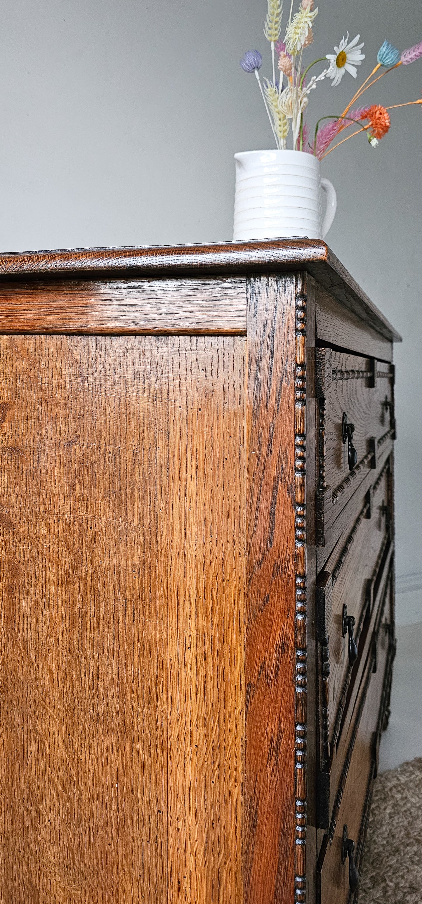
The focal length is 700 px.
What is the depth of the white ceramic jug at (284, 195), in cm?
85.4
